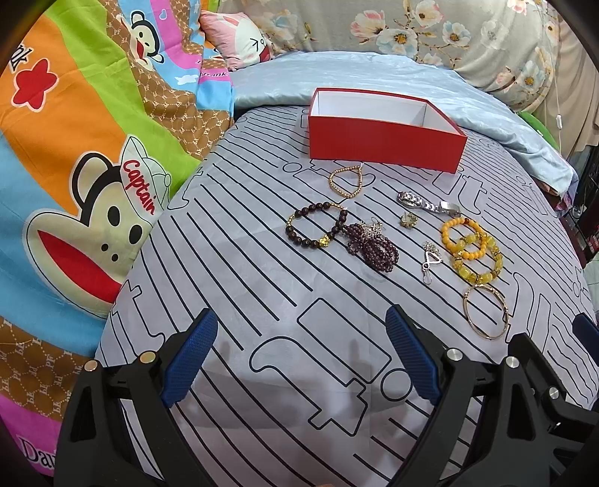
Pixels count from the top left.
Input: Need depth of pixel column 380, row 297 from the camera. (Unit: m) Roughly is fine.
Output: 0.18 metres
Input: whats closer to the camera pixel column 417, row 93 or pixel column 394, row 141
Output: pixel column 394, row 141
Input: What's the spatial distance between pixel column 341, row 196 and pixel column 380, row 297? (Unit: m) Roughly is fine.
Output: 0.13 metres
Input: For this image, determine the depth of pixel column 341, row 196. (Unit: m) Roughly is fine.
Output: 0.26 metres
Input: Depth check: is pixel column 353, row 138 in front of pixel column 286, row 241 from the camera's point of view? (yes/no)
Output: no
Input: I'd like the distance from the camera to pixel column 356, row 356. (Unit: m) Roughly is fine.
Output: 0.15 metres
